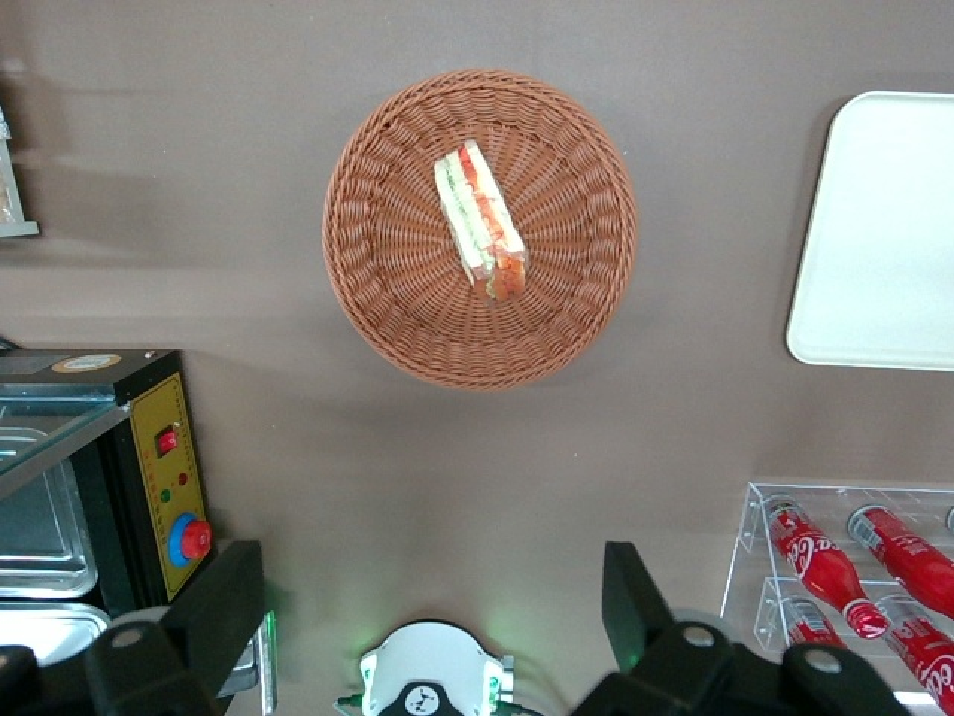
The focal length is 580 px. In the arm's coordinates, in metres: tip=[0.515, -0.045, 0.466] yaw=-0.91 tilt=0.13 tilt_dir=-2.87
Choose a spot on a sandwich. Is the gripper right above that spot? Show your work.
Sandwich: pixel (480, 220)
Spot straight below the gripper: (487, 293)
Offset right in the picture ≈ -0.002 m
Offset up in the picture ≈ 0.077 m
Picture right, in the arm's axes = (cos(yaw), sin(yaw)) = (cos(-0.91), sin(-0.91)) = (0.614, -0.790)
Picture up, in the arm's axes = (-sin(yaw), cos(yaw)) = (0.790, 0.614)
Move = offset right × picture right + offset up × picture up = -0.002 × (0.614, -0.790) + 0.077 × (0.790, 0.614) = (0.060, 0.049) m
Goal = tip + move = (0.515, -0.045) + (0.060, 0.049) = (0.575, 0.004) m
Length of the move = √(0.060² + 0.049²) = 0.077 m
Lined up (within 0.02 m)? 0.077 ≥ 0.02, so no
